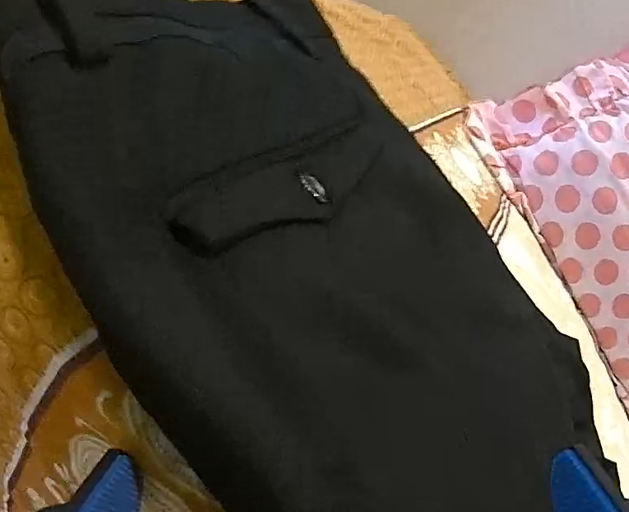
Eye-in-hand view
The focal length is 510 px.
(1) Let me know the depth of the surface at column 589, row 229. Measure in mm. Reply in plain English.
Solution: Seen from the camera, the surface at column 589, row 229 lies at a depth of 476 millimeters.
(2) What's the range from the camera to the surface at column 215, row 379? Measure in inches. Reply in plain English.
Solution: Along the camera's viewing axis, the surface at column 215, row 379 is 4.1 inches out.
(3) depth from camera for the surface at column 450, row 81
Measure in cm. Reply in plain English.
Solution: Relative to the camera, the surface at column 450, row 81 sits at a depth of 54.3 centimeters.
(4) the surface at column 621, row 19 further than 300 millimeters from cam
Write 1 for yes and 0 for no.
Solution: 1
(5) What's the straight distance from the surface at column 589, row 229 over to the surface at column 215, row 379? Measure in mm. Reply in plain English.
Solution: Between the surface at column 589, row 229 and the surface at column 215, row 379, the distance is 487 millimeters.
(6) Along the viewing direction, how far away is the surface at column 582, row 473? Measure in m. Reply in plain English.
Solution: From the lens, the surface at column 582, row 473 is about 0.087 meters away.
